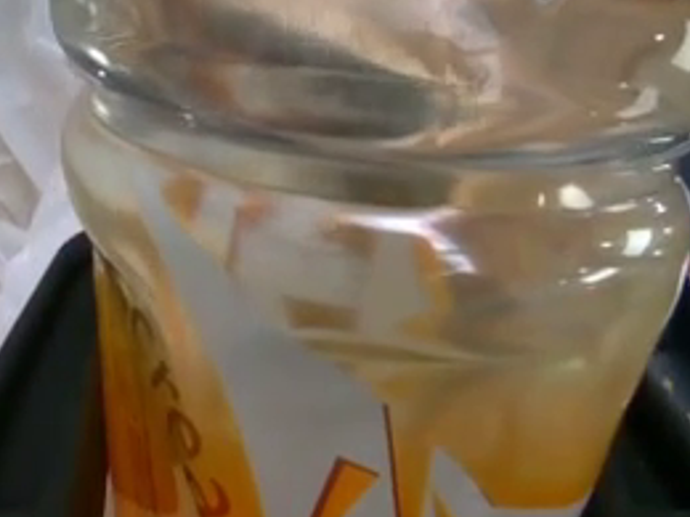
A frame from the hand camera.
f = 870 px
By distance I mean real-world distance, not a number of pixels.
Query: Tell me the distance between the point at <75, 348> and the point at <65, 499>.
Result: 0.022 m
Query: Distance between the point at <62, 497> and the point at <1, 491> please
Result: 0.006 m
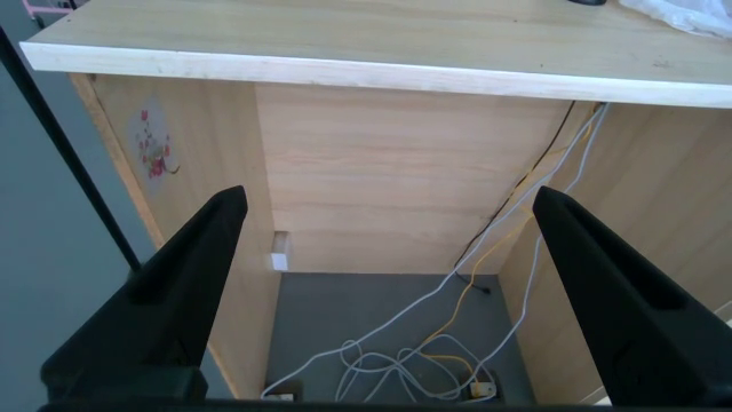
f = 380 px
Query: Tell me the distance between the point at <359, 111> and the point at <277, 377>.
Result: 0.738 m
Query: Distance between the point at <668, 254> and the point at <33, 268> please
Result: 1.652 m
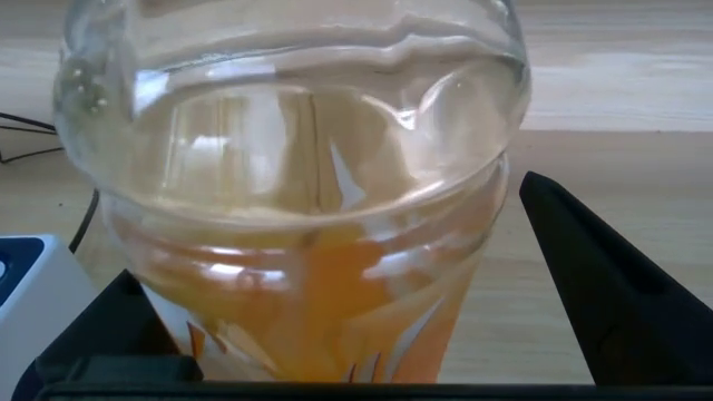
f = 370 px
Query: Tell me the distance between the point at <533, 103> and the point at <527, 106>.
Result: 0.006 m
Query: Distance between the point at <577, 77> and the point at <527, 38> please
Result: 0.071 m
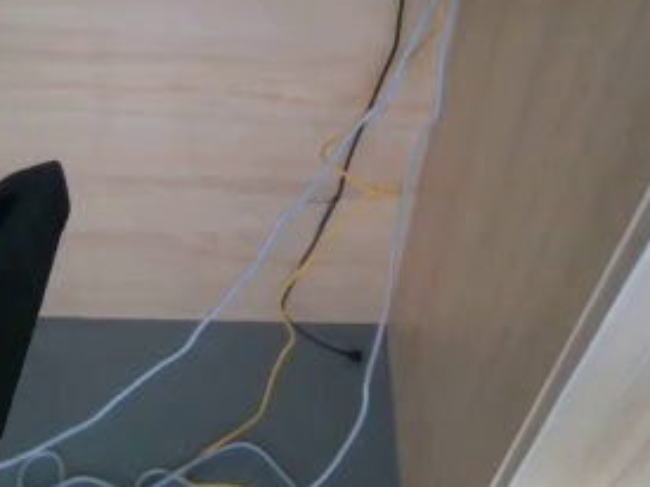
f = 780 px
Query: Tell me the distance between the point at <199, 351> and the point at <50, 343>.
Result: 0.238 m
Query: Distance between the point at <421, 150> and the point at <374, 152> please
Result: 0.061 m
